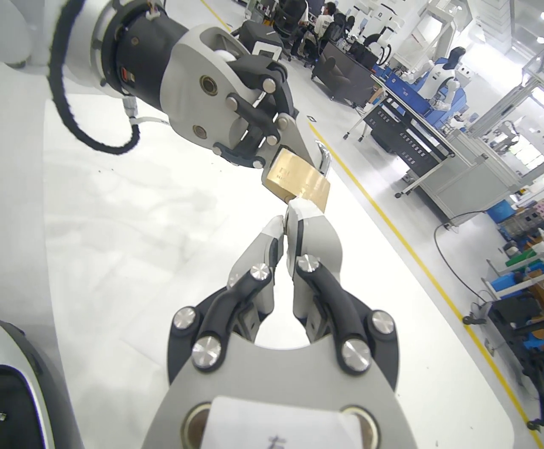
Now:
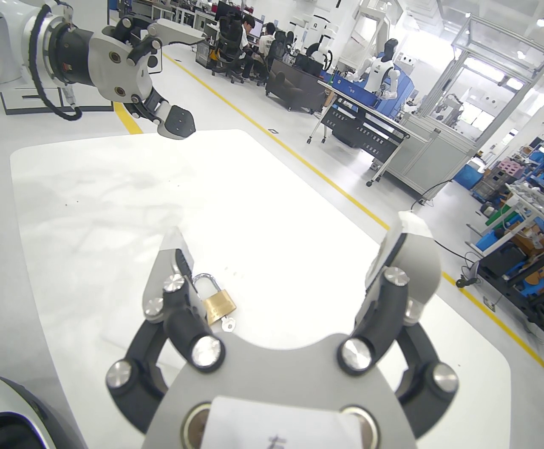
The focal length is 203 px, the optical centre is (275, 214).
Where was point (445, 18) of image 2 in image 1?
[515, 37]
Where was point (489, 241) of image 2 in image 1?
[505, 283]
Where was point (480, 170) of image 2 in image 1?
[513, 206]
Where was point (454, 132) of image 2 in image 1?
[502, 162]
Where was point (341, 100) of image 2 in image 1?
[390, 100]
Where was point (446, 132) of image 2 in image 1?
[493, 159]
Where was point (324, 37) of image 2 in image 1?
[387, 29]
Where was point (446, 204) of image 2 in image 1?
[470, 234]
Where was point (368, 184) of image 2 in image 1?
[396, 196]
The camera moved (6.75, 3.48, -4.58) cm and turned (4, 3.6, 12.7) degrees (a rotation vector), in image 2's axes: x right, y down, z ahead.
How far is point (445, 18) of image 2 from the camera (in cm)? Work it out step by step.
Same point in image 1: (515, 37)
Lens distortion: too large to triangulate
Depth ≈ 410.5 cm
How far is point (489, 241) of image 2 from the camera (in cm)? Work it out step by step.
Same point in image 1: (505, 283)
Lens distortion: too large to triangulate
Depth ≈ 230.2 cm
